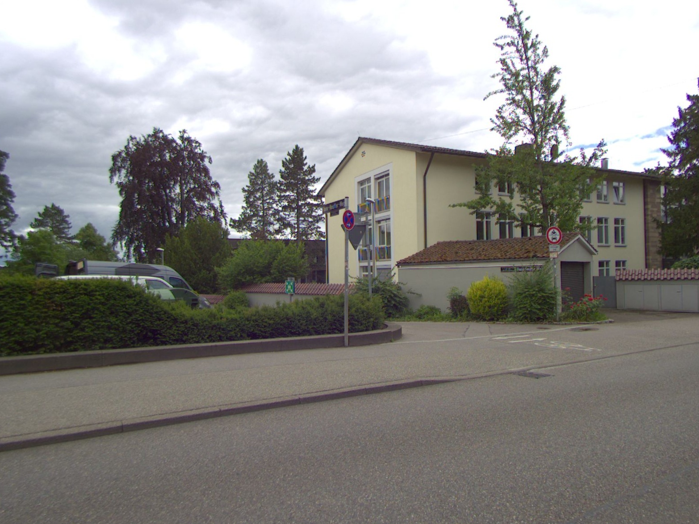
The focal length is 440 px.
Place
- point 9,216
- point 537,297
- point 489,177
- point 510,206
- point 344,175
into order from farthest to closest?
point 9,216, point 344,175, point 489,177, point 510,206, point 537,297

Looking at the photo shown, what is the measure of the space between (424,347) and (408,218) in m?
16.8

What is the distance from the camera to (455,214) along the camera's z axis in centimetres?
2648

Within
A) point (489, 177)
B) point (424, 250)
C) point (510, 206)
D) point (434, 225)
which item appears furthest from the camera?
point (489, 177)

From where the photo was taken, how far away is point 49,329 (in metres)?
6.82

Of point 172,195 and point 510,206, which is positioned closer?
point 510,206

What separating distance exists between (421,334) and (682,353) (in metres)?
5.25

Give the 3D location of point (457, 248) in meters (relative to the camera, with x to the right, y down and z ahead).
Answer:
(4.90, -0.59, 20.32)

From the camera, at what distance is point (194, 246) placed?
38880 mm

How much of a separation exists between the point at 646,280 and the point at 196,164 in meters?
49.2

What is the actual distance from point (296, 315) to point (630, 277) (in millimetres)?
16952

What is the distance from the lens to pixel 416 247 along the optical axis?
82.4 feet

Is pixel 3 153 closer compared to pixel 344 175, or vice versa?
pixel 344 175

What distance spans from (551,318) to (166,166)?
44059mm

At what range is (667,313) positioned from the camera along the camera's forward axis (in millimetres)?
16861

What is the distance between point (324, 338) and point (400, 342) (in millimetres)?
1824

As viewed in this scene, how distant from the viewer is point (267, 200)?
188 feet

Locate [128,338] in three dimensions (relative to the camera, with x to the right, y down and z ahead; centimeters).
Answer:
(-389, 128, 755)

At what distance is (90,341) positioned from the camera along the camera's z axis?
7.44 metres

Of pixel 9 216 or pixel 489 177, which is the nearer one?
pixel 489 177

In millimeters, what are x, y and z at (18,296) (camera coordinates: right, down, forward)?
(-5188, 514, 6631)

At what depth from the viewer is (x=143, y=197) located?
148ft

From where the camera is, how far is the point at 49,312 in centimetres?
696
